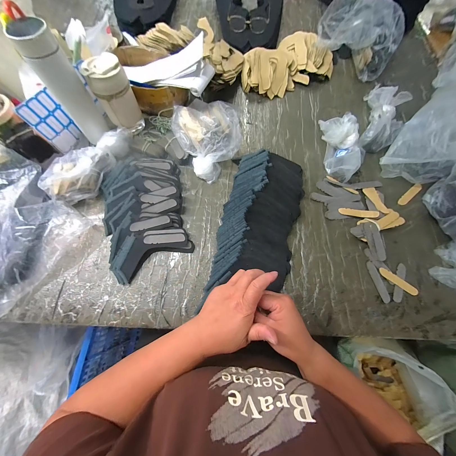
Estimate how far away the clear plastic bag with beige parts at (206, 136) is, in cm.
50.1
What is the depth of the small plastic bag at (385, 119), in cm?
52.3
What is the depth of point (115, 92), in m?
0.436
